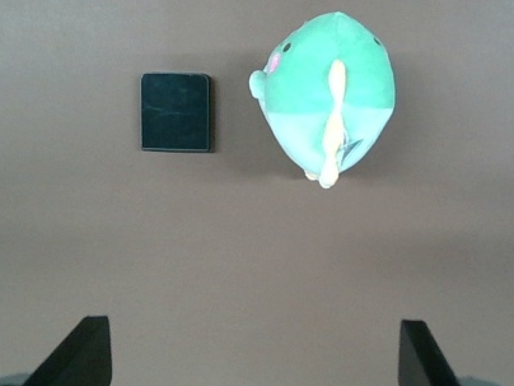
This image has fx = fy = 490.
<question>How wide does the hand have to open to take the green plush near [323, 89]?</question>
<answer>I'd say 10.9 cm.</answer>
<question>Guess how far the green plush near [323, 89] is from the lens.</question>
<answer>Around 35.5 cm.</answer>
